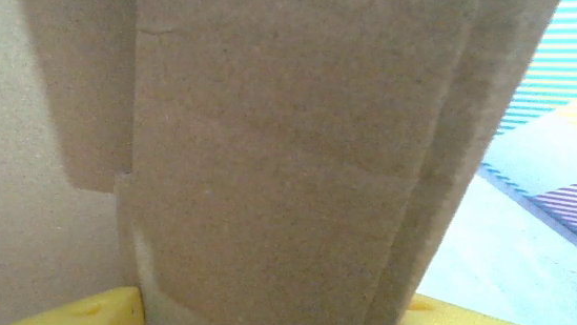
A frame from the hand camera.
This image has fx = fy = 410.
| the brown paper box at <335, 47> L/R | right |
